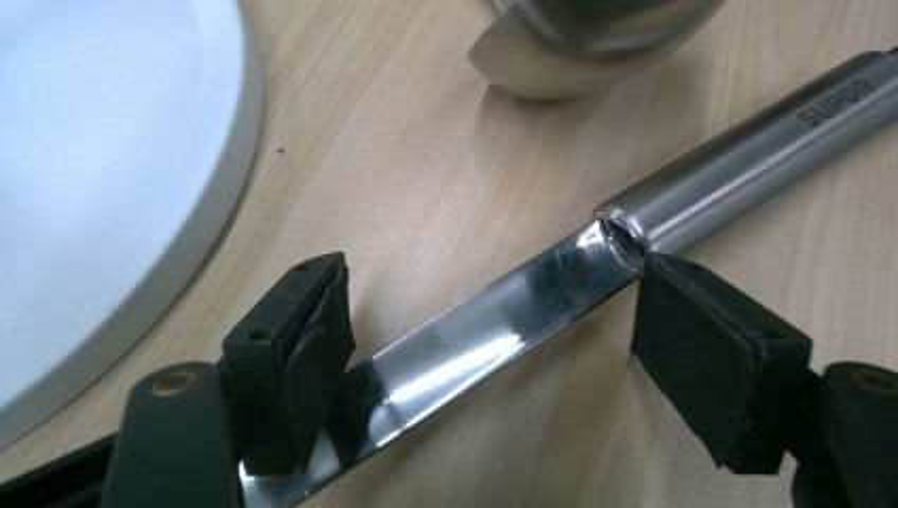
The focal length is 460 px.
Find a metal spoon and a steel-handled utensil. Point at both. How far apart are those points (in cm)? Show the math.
Metal spoon: at (562, 47), depth ≈ 9.7 cm
Steel-handled utensil: at (674, 208), depth ≈ 10.3 cm
Difference in the image plane ≈ 4.3 cm
Depth difference = 10.3 − 9.7 = 0.6 cm
Straight-line distance = √(difference in the image plane² + depth difference²) = √(4.3² + 0.6²) = 4.3 cm
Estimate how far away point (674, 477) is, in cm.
9.7
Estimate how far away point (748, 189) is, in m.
0.112
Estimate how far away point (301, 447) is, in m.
0.069
